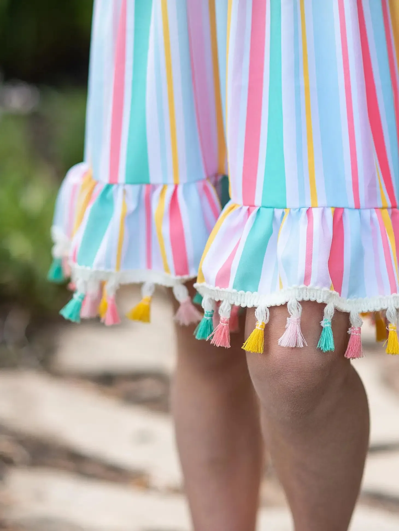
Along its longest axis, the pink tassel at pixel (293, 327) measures 3.5 cm.
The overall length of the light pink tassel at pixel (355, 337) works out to 3.5 cm.
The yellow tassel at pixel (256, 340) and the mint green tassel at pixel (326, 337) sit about 5.3 cm from each other.
